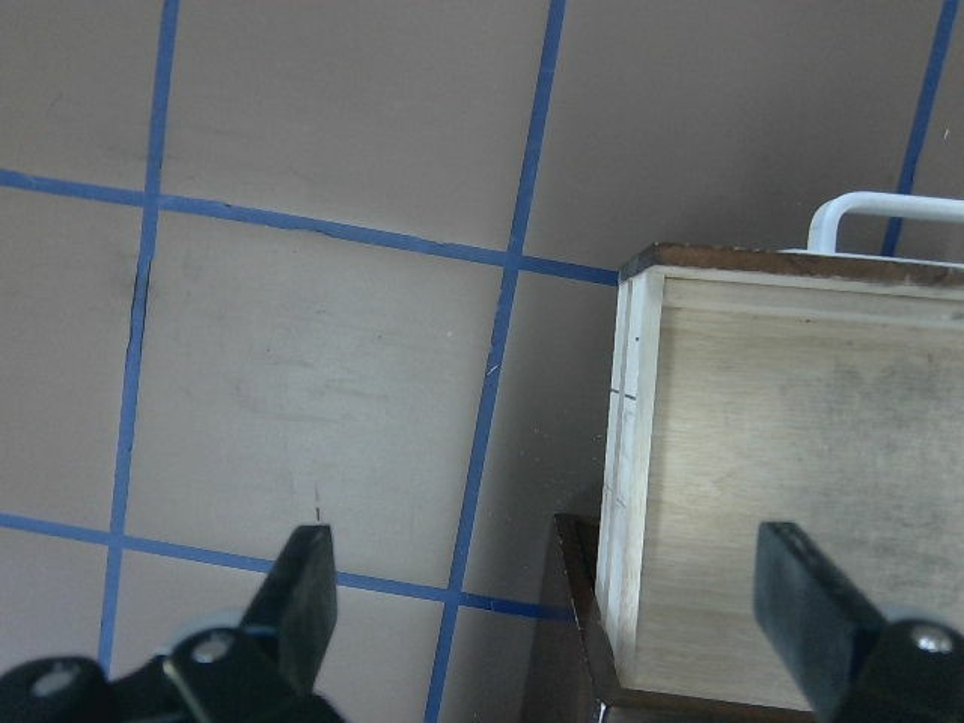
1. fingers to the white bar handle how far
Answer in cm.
about 29.7 cm
